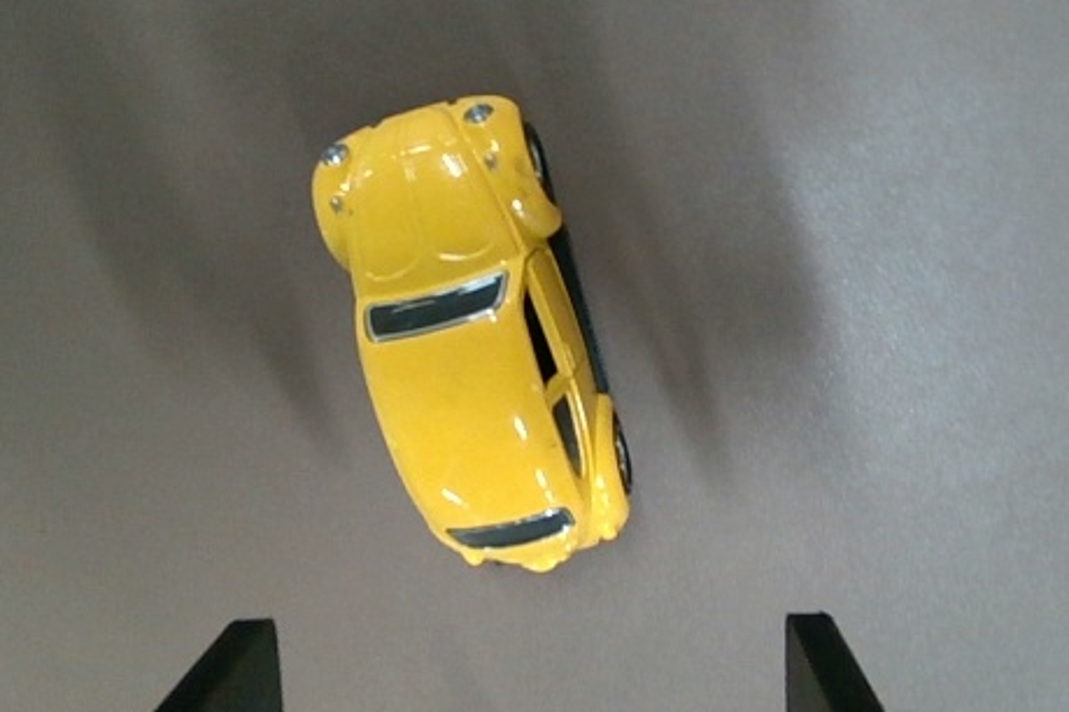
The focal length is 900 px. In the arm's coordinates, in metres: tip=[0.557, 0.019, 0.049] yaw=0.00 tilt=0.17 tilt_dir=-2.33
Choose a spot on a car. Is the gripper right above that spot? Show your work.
Car: pixel (436, 205)
Going straight down, the gripper lands at: (556, 561)
Gap right in the picture ≈ -0.021 m
Gap up in the picture ≈ 0.074 m
Picture right, in the arm's axes = (cos(yaw), sin(yaw)) = (cos(0.00), sin(0.00)) = (1.000, 0.000)
Picture up, in the arm's axes = (-sin(yaw), cos(yaw)) = (0.000, 1.000)
Move = gap right * picture right + gap up * picture up = -0.021 * (1.000, 0.000) + 0.074 * (0.000, 1.000) = (-0.021, 0.074) m
Goal = tip + move = (0.557, 0.019) + (-0.021, 0.074) = (0.536, 0.093) m
Distance to move = sqrt((-0.021)^2 + 0.074^2) = 0.077 m
Lined up (within 0.02 m)? 0.077 >= 0.02, so no
